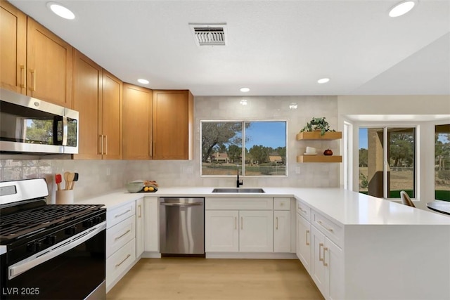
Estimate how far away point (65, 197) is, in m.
2.123
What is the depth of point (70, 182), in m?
2.199
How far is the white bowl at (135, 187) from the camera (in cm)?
304.7
